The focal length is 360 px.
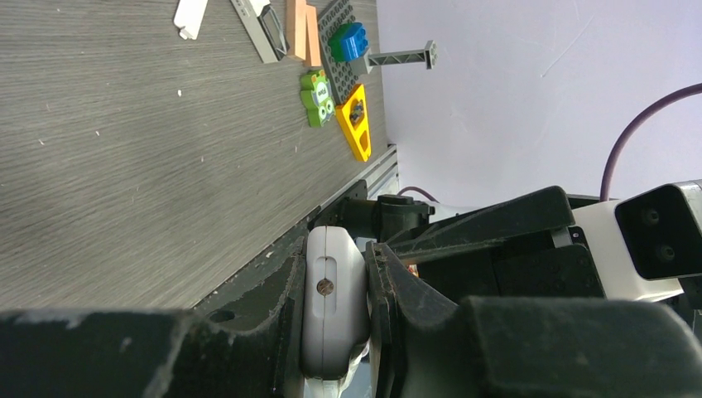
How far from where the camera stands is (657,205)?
169 millimetres

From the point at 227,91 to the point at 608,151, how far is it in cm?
69.9

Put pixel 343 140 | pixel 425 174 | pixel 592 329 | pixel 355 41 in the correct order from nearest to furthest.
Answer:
pixel 592 329 → pixel 355 41 → pixel 343 140 → pixel 425 174

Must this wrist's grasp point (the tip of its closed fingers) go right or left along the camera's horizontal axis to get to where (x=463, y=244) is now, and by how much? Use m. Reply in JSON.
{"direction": "right", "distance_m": 0.063}

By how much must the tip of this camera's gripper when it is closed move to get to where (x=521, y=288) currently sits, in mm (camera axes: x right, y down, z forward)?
(99, 31, 50)

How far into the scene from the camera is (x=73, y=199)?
0.790ft

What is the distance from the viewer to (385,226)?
1.745 feet

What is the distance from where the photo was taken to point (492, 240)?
0.623ft

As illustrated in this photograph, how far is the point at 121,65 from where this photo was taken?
0.264 metres

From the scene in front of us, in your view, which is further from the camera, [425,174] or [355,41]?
[425,174]

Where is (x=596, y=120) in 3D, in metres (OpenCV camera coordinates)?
(0.462, -0.149, 0.667)

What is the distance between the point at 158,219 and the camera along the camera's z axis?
30.0cm

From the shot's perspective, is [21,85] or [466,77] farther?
[466,77]

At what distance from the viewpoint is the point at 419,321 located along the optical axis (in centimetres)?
6.1

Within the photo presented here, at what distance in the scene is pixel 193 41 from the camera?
32.1 centimetres

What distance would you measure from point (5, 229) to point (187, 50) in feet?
0.631

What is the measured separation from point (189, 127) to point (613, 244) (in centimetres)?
32.9

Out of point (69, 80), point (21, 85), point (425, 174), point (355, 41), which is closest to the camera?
point (21, 85)

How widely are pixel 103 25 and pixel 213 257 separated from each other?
0.701 feet

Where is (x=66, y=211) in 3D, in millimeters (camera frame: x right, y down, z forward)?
(-191, 8, 237)

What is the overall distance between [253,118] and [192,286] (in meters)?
0.188

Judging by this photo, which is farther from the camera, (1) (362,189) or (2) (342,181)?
(1) (362,189)

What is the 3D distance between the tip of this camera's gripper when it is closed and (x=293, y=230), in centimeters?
34.5

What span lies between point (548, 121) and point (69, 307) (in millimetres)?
772

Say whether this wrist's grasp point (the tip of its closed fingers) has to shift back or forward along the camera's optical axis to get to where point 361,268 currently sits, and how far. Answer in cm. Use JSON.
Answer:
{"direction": "back", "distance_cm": 3.4}

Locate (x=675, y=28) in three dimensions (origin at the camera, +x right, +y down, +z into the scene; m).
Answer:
(0.524, -0.277, 0.575)

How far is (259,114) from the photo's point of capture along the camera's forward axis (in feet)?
1.339
